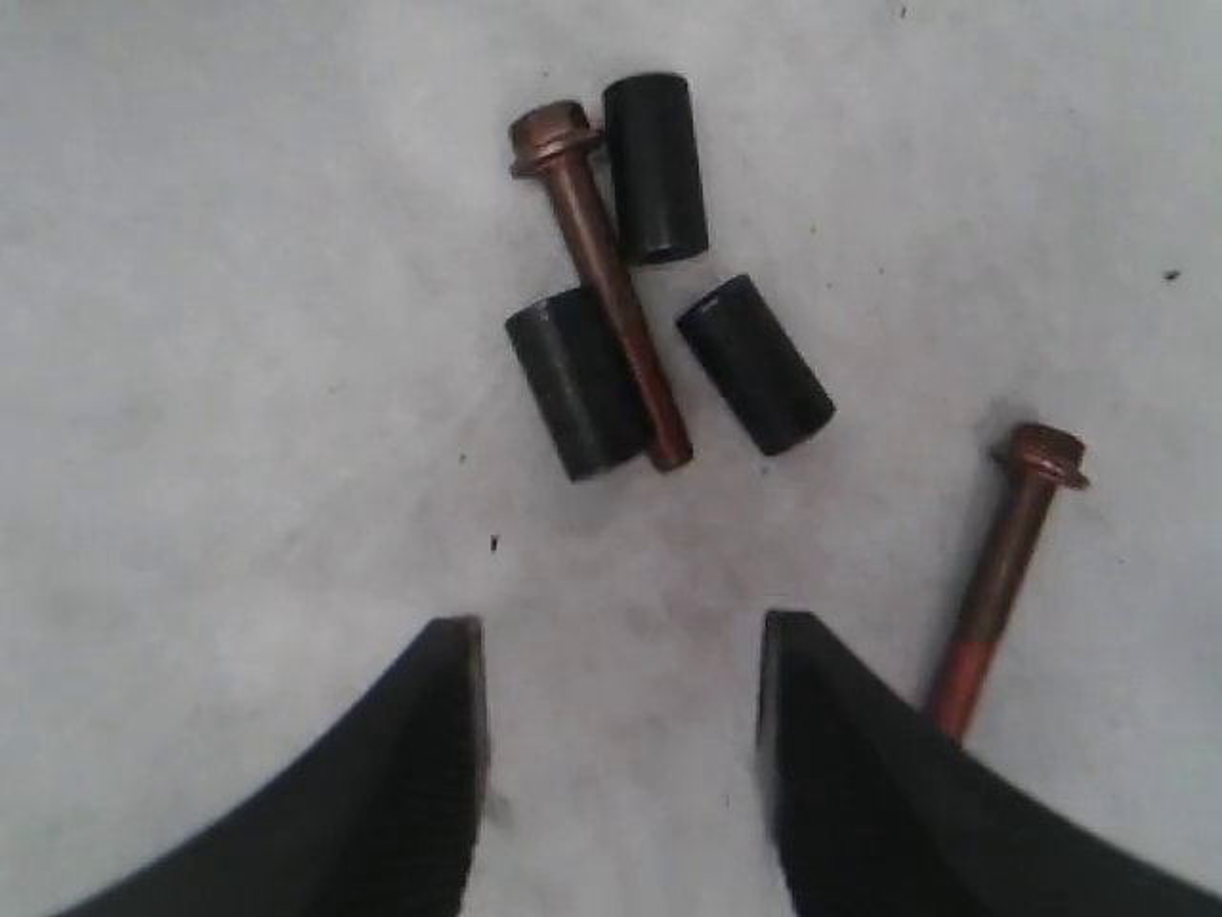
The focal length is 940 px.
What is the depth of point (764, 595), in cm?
21.7
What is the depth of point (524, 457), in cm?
20.7
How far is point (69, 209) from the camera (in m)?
0.190
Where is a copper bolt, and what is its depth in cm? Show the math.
Position in the image: (1041, 457)
Edge pixels: (930, 699), (1062, 432)
Apparent span = sqrt((1062 - 930)**2 + (699 - 432)**2) = 298 px
True span ~ 6.8 cm
Depth = focal length * true span / apparent span = 940 * 6.8 / 298 = 21.4 cm
